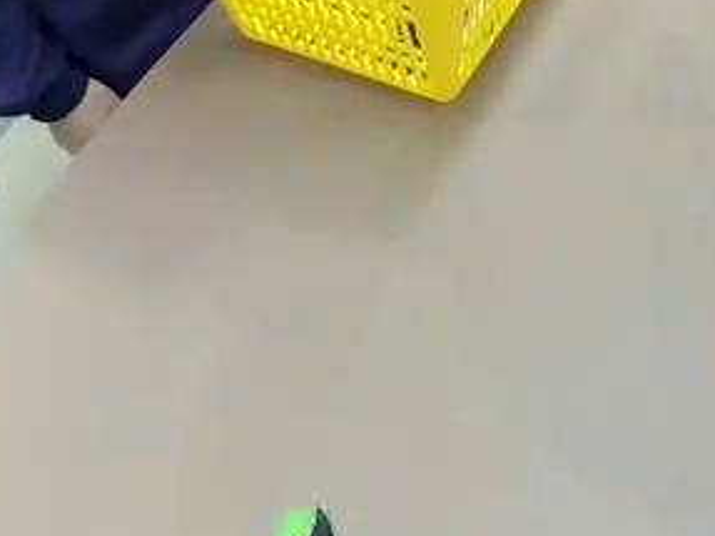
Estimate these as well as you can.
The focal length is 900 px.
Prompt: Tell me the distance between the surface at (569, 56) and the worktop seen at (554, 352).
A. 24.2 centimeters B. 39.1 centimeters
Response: A.

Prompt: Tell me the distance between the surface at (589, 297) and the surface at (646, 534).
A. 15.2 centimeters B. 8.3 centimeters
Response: A.

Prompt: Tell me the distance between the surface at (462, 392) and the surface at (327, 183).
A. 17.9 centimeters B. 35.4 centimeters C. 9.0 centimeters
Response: A.

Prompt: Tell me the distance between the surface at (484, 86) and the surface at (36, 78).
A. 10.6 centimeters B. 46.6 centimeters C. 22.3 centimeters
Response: B.

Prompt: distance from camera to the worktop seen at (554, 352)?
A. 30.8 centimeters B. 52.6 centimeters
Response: B.

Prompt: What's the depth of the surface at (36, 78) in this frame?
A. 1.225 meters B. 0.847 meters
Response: B.

